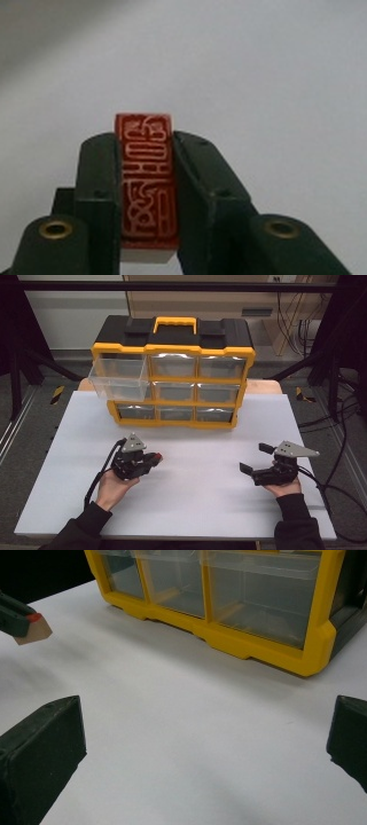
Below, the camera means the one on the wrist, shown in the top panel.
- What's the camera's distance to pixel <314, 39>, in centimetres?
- About 25.8 cm
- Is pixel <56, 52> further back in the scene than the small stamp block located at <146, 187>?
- Yes
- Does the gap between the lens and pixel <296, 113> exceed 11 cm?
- Yes
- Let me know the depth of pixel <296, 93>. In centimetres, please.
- About 23.1 cm
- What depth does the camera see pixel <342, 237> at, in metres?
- About 0.188 m
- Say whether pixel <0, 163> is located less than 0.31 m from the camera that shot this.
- Yes
